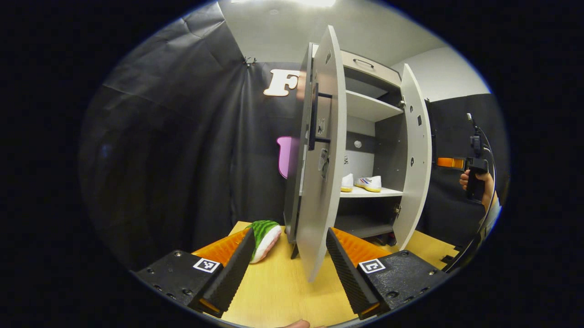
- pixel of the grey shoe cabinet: (365,107)
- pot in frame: false
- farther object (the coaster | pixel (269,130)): not in frame
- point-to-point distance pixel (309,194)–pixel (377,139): 67 centimetres
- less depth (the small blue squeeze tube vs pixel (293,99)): no small blue squeeze tube in view
